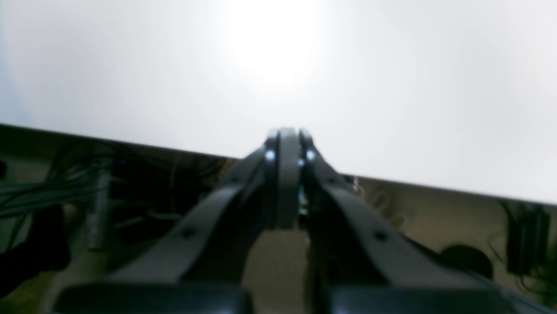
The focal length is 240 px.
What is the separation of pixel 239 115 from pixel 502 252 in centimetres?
117.8

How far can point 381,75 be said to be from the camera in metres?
0.17

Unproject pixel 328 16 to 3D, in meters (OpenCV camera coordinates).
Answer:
(0.036, -0.099, 0.170)

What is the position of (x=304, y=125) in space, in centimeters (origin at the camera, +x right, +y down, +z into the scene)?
(1.9, -2.2, 16.8)

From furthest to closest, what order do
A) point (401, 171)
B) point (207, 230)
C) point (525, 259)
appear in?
point (525, 259) > point (401, 171) > point (207, 230)

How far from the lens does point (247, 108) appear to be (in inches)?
6.63

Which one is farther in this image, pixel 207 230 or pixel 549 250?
pixel 549 250

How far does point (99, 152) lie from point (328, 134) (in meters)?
0.87

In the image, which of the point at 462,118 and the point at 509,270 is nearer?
the point at 462,118

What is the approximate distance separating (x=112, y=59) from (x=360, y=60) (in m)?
0.17

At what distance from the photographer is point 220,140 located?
16.8 centimetres

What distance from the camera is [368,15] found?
0.17 m

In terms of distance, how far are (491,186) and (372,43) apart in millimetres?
134

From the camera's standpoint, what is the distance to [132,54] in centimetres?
16.9

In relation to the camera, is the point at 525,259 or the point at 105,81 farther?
the point at 525,259

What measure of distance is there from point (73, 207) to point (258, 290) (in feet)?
2.25

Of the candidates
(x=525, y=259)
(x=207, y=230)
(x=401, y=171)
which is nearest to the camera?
(x=207, y=230)

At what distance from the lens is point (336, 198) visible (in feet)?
0.26

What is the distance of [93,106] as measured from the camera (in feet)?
0.55

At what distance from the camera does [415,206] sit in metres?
0.87

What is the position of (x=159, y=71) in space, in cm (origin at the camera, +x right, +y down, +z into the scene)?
(-8.2, -5.9, 16.9)

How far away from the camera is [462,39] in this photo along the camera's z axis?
170 millimetres

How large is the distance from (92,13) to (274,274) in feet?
2.95
